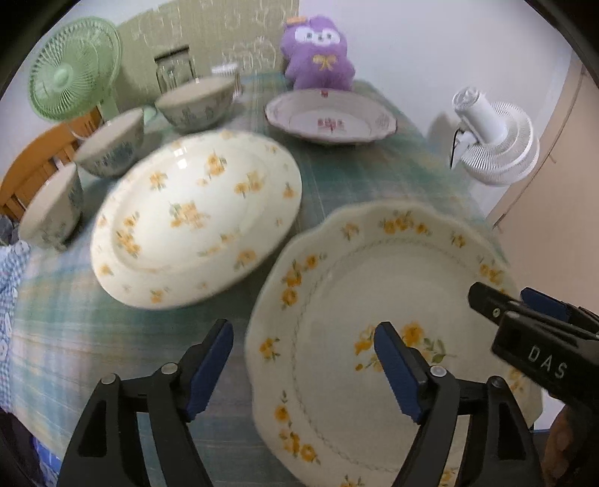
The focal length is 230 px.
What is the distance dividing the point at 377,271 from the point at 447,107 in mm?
727

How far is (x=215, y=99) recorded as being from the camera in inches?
9.20

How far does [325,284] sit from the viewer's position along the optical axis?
0.510ft

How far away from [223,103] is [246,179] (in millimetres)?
159

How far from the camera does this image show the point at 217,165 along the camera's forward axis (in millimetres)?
221

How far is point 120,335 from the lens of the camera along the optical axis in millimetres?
143

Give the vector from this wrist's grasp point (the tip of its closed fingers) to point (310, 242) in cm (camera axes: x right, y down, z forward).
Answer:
(0.6, -4.7, 1.6)

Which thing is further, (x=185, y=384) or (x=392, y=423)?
(x=392, y=423)

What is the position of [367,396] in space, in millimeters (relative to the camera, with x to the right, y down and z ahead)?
(43, 87, 126)

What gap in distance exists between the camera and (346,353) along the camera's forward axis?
141mm

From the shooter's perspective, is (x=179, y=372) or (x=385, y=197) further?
(x=385, y=197)

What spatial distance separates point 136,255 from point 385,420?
0.231m

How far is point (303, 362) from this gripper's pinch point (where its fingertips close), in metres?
0.027

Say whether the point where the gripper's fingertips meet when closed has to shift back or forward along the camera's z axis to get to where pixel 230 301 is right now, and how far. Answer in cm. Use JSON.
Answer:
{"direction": "forward", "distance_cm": 3.2}

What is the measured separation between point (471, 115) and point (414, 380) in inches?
24.42

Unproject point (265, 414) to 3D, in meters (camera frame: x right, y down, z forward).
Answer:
(-0.018, 0.076, 0.096)

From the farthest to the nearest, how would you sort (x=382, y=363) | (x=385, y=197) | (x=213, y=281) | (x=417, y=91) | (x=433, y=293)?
1. (x=417, y=91)
2. (x=385, y=197)
3. (x=433, y=293)
4. (x=213, y=281)
5. (x=382, y=363)

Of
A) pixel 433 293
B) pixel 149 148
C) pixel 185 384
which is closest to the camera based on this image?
pixel 185 384

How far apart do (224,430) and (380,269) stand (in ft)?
0.532

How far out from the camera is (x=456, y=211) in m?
0.214

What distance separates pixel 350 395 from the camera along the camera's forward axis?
0.127 meters

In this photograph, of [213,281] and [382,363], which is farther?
[213,281]

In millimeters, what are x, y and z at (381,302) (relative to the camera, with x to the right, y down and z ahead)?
(57, 29, 158)

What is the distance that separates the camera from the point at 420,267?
0.552 feet

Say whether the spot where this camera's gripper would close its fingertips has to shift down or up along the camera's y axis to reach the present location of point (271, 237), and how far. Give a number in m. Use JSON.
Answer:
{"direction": "up", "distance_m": 0.051}

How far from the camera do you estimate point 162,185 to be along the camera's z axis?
0.209 meters

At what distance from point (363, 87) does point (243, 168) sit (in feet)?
1.350
